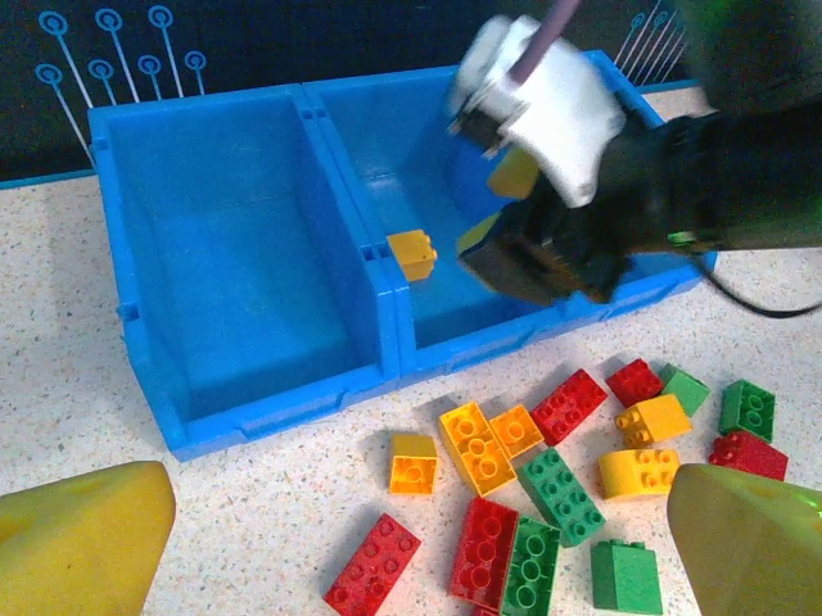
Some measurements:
Prompt: If this image were projected onto a thin translucent screen, which side of the red lego at (375,567) would the yellow brick at (515,429) seem to be on, right or left, to someone standing beside the projector?
A) left
B) right
Response: B

Prompt: For someone opposite the camera, to bring the red lego at (375,567) closer to the yellow brick at (515,429), should I say move it to your left or right?
A) right
B) left
Response: B

Prompt: Scanning the photo bottom row first and moving up, which gets encountered later, the red lego at (375,567) or the yellow brick at (515,429)?
A) the yellow brick
B) the red lego
Response: A

